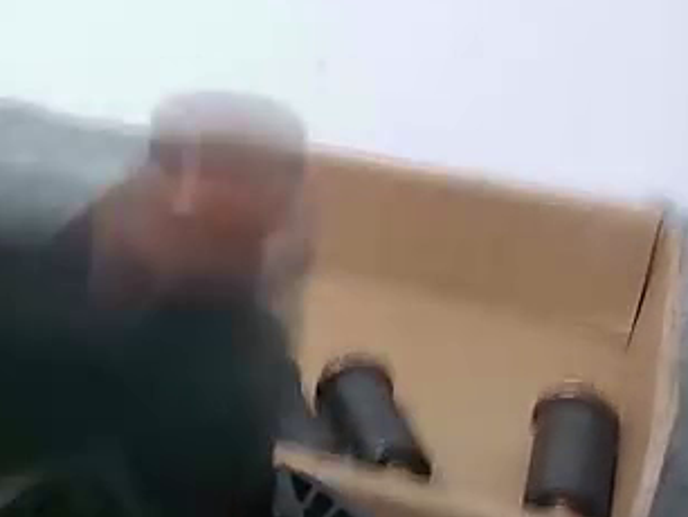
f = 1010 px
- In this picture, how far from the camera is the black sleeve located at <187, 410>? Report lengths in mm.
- 114 millimeters
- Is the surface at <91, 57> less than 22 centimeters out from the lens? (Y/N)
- N
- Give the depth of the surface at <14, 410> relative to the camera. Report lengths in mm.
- 101 millimeters
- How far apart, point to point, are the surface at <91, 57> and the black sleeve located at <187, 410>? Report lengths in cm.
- 38.3 centimeters
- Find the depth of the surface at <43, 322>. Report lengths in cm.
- 10.1 centimeters
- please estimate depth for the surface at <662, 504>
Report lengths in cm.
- 24.8 centimeters
